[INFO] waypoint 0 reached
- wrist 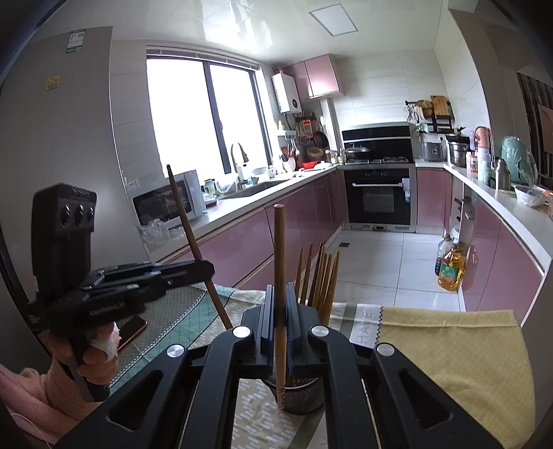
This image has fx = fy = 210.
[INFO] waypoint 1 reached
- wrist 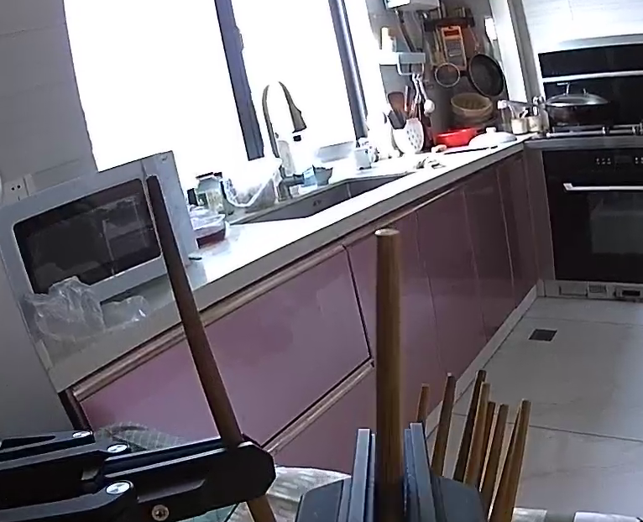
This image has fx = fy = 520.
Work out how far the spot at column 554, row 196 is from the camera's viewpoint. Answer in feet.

7.2

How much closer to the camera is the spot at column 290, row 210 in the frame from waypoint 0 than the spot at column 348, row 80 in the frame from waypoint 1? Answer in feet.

2.9

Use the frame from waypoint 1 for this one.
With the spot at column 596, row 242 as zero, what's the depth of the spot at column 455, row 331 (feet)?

-1.4

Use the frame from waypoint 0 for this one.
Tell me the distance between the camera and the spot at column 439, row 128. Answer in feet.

5.7

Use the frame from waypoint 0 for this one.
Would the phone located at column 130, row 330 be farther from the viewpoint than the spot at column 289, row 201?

no

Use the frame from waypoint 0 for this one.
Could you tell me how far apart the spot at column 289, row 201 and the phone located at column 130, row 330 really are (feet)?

4.2

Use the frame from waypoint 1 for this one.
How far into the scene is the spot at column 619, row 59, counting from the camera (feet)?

6.9

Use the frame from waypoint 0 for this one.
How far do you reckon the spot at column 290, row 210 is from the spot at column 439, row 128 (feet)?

7.1

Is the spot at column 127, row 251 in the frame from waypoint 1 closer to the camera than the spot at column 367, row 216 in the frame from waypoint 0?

yes

